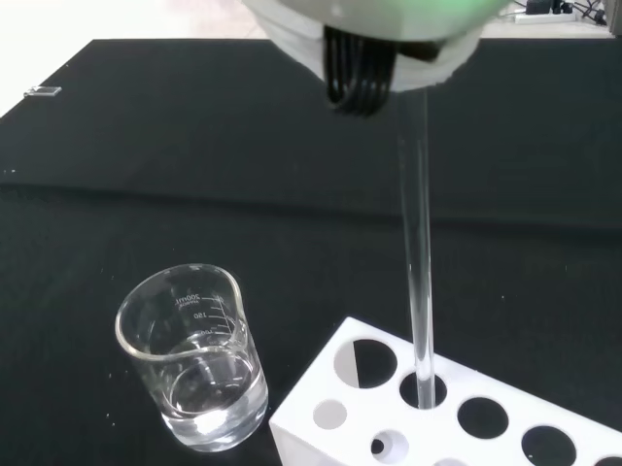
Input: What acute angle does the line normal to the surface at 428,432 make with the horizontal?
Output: 89°
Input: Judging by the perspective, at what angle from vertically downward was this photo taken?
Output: 49°
